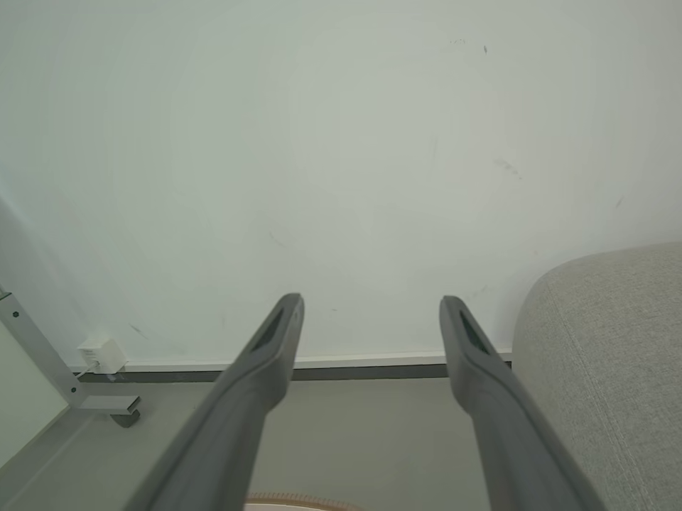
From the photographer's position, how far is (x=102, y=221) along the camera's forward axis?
2.562 ft

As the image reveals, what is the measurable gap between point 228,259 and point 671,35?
78.3 cm

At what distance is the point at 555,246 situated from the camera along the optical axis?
1.782 ft

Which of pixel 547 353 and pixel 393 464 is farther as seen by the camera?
pixel 393 464

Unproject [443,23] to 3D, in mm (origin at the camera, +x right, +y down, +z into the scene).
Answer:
(136, -310, 467)

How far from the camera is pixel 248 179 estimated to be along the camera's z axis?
64.6 cm

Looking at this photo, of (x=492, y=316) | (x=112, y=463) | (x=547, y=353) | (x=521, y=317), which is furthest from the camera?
(x=112, y=463)

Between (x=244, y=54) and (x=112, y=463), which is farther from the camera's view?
(x=112, y=463)

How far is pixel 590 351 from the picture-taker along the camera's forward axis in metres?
0.287

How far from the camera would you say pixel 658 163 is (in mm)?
452

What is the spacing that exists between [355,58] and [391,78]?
0.190ft

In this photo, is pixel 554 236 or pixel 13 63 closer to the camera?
pixel 554 236

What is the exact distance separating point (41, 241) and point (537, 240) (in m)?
1.073

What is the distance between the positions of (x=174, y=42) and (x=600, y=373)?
28.24 inches

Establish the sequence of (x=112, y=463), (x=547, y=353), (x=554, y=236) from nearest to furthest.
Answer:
(x=547, y=353), (x=554, y=236), (x=112, y=463)

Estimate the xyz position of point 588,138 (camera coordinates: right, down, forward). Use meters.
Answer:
(0.351, -0.169, 0.467)

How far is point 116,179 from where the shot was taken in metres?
0.723

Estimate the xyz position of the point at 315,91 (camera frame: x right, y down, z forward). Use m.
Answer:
(-0.039, -0.248, 0.551)

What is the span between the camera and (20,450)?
2.441 ft

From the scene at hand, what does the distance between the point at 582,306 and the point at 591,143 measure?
0.274 meters

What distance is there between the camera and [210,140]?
0.634 meters

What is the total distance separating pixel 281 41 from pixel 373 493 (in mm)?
723

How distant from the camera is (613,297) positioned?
0.318 m
